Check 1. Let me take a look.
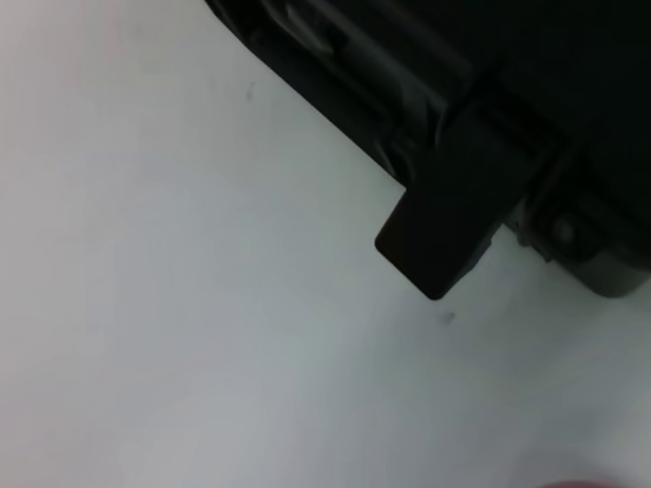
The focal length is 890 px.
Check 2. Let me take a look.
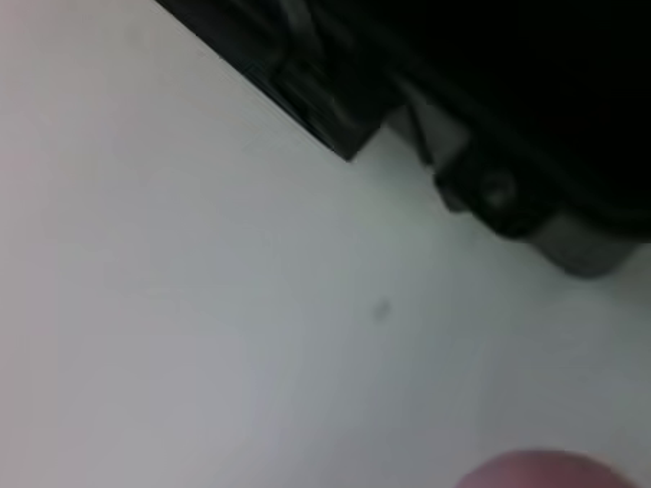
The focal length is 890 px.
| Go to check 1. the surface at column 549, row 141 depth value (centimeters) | 21.0 |
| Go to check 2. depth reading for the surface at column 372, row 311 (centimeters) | 25.0 |
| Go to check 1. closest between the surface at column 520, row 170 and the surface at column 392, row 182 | surface at column 520, row 170 |
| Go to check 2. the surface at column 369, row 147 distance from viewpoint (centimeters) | 25.8 |
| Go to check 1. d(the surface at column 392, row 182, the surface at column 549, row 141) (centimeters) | 12.8 |
